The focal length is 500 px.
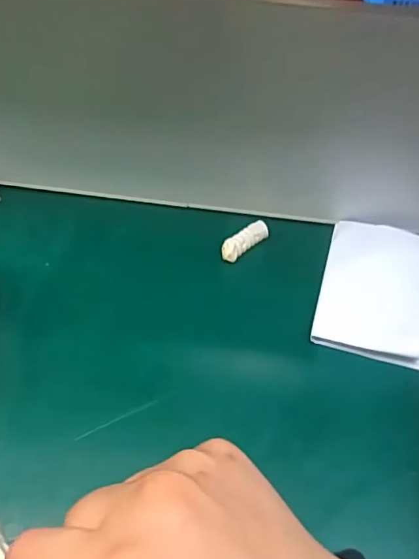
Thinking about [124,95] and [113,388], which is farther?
[124,95]

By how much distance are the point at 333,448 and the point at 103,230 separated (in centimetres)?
30.4

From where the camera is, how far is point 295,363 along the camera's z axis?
0.431 metres

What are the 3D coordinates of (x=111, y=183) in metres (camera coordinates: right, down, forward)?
(-0.115, -0.112, 0.590)

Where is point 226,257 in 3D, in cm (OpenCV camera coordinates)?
(1.7, -2.2, 49.9)

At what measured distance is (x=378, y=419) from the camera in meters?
0.407

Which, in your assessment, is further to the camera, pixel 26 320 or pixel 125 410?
pixel 26 320

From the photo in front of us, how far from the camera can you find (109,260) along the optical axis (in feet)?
1.606

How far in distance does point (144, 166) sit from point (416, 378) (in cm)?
37.4

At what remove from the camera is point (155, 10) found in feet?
1.798

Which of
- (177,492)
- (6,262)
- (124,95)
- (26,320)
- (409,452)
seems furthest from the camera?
(124,95)

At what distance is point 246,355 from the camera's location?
0.436 m

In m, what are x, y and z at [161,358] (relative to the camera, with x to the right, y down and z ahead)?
(-0.041, 0.068, 0.433)

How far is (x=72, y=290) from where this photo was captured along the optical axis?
0.471m

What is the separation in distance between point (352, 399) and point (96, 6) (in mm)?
482

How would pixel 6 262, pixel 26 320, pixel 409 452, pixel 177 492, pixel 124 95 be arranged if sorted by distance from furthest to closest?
pixel 124 95 → pixel 6 262 → pixel 26 320 → pixel 409 452 → pixel 177 492

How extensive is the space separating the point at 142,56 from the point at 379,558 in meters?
0.526

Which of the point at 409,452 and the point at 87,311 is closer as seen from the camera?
the point at 409,452

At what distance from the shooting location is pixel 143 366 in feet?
1.399

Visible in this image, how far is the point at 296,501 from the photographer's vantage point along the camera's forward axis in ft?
1.176

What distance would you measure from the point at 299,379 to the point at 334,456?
0.218 ft

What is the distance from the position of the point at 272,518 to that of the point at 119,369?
10.33 inches

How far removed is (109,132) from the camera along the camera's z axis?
58.1cm
